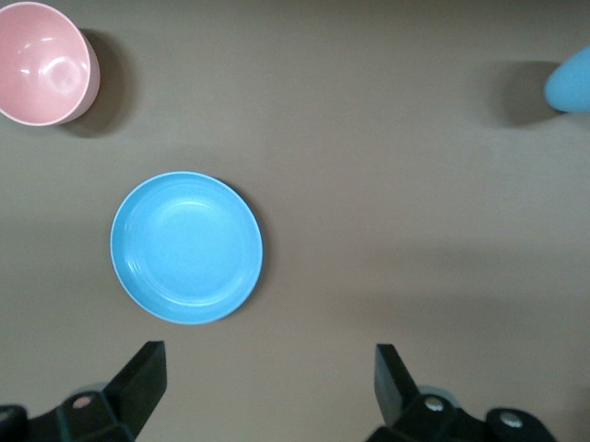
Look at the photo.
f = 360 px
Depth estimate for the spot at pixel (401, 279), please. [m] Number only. 0.47
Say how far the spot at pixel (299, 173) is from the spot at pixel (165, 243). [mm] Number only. 201
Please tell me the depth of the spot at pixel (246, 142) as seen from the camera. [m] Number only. 0.46
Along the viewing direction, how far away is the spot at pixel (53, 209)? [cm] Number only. 48
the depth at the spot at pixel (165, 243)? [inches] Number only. 19
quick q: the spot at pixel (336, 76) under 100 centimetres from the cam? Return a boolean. True
